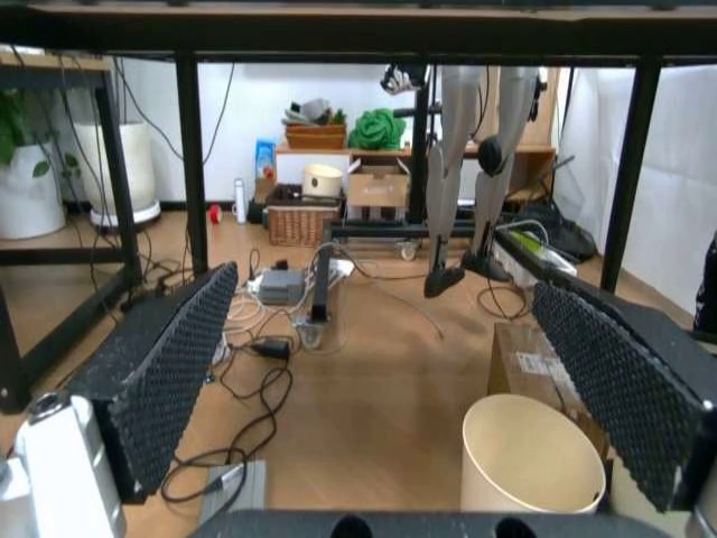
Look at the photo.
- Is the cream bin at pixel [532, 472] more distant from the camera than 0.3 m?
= yes
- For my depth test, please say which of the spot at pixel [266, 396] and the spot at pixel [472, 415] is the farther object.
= spot at pixel [266, 396]
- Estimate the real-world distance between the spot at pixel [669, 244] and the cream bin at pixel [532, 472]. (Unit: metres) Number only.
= 1.33
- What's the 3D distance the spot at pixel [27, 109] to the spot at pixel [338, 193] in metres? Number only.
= 1.72
